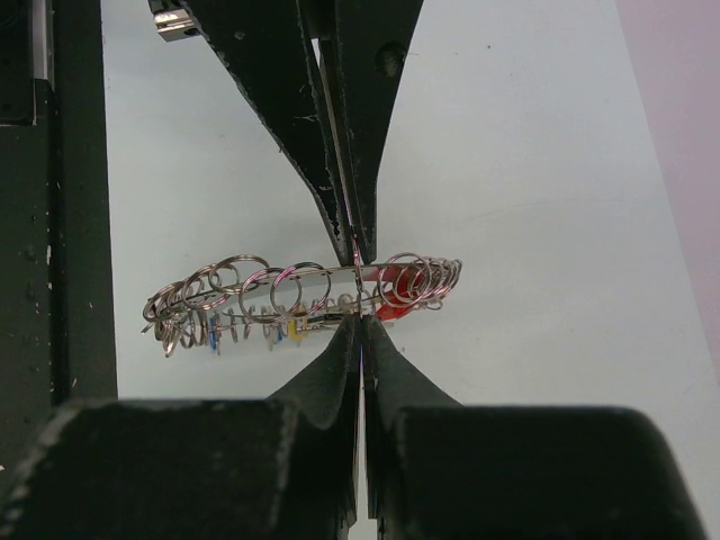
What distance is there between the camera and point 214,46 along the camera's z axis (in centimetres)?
9.2

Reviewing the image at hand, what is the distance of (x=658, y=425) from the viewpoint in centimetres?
51.7

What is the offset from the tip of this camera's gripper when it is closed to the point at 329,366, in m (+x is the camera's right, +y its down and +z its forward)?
(-0.007, 0.004, -0.052)

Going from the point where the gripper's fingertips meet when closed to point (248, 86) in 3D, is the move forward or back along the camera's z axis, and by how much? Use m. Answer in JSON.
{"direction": "back", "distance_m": 0.049}

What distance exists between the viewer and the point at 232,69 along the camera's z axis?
97 mm

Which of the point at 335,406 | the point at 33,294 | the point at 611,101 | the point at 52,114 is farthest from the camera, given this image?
the point at 611,101

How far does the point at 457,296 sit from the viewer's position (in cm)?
46.0

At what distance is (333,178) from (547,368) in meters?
0.429

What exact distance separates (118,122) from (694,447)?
719mm

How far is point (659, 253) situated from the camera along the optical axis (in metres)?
0.583

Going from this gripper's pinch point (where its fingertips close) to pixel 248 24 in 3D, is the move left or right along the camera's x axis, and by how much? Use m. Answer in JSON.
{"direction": "left", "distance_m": 0.023}

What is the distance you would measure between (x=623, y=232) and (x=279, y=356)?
469 millimetres

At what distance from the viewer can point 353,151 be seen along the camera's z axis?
123mm

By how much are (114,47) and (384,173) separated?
276 mm

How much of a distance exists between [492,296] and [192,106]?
0.355 metres

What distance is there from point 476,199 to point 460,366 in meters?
0.188

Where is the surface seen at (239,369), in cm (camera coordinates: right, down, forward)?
(-10.7, 8.2, 37.2)

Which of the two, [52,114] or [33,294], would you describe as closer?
[33,294]

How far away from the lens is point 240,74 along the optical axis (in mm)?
98

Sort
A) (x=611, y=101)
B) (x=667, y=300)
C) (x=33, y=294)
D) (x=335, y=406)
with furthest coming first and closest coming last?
1. (x=611, y=101)
2. (x=667, y=300)
3. (x=33, y=294)
4. (x=335, y=406)

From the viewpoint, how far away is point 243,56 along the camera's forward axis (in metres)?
0.095

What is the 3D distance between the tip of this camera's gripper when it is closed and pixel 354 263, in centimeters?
2.4

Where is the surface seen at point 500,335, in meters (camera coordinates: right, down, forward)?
(0.144, 0.067, 0.469)

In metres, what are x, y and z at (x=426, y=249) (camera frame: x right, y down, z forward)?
(0.064, -0.025, 0.461)

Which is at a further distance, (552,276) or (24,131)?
(552,276)

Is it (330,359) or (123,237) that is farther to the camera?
(123,237)

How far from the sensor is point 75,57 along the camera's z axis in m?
0.386
